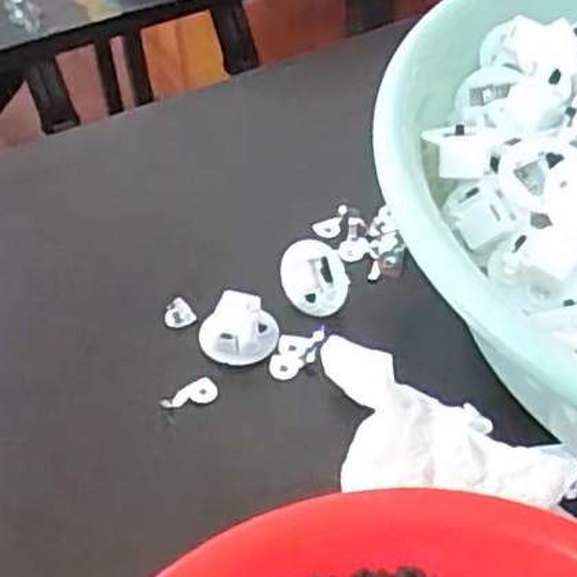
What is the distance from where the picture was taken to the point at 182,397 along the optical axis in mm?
345

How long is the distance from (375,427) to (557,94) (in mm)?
147

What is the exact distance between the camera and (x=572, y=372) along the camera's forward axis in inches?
9.22

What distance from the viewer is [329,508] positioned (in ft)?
0.922

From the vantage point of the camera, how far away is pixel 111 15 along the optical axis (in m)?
0.554

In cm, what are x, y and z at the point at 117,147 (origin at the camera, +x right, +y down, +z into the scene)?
(-9.0, -7.5, 45.2)

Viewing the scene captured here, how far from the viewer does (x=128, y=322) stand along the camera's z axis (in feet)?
1.241

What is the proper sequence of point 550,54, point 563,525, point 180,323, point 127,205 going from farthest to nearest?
point 127,205 → point 180,323 → point 550,54 → point 563,525

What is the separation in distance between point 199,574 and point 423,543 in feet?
0.240

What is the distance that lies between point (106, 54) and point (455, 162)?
1.175ft

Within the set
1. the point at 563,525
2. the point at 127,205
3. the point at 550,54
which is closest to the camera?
the point at 563,525

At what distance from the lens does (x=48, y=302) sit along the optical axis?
15.20 inches

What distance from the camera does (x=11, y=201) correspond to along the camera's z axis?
1.399 feet

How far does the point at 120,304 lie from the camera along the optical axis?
0.385m

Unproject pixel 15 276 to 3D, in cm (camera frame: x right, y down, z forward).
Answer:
(-12.6, -0.5, 39.6)

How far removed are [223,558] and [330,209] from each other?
0.193 metres

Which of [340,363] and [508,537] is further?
[340,363]

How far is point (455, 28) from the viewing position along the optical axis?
36.2cm

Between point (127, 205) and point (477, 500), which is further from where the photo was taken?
point (127, 205)

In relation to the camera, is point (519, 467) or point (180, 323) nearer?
point (519, 467)

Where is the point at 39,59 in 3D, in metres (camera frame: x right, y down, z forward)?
(-0.163, -0.150, 0.560)

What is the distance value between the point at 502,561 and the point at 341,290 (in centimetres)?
13.4

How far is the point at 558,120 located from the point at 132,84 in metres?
0.382
